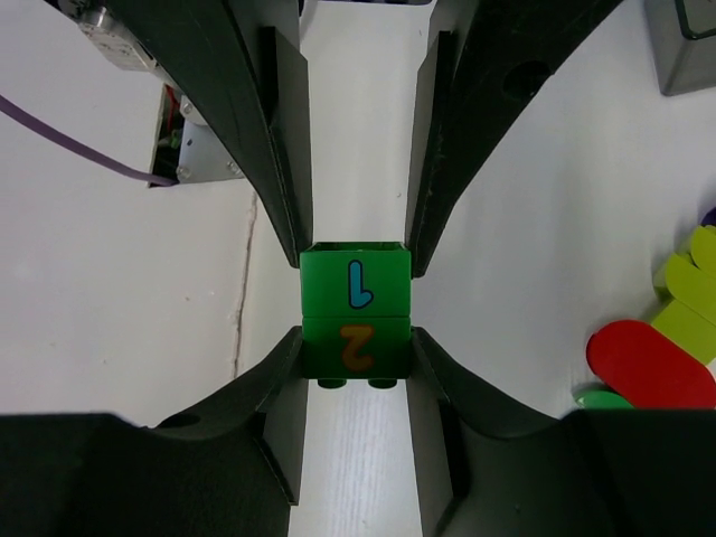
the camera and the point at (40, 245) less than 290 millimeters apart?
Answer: no
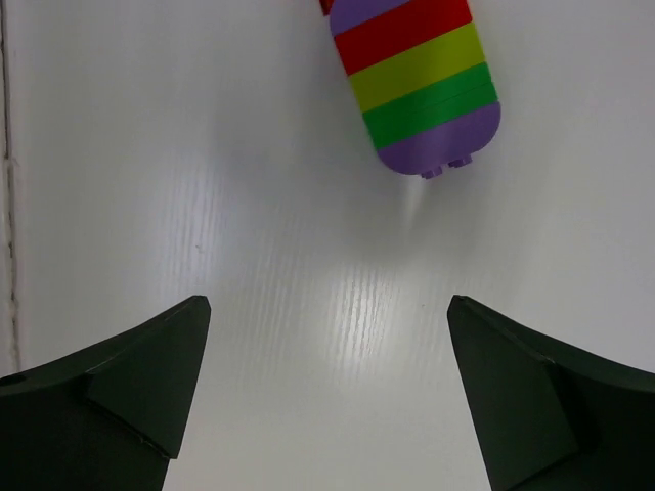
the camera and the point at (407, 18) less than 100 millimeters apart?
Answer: no
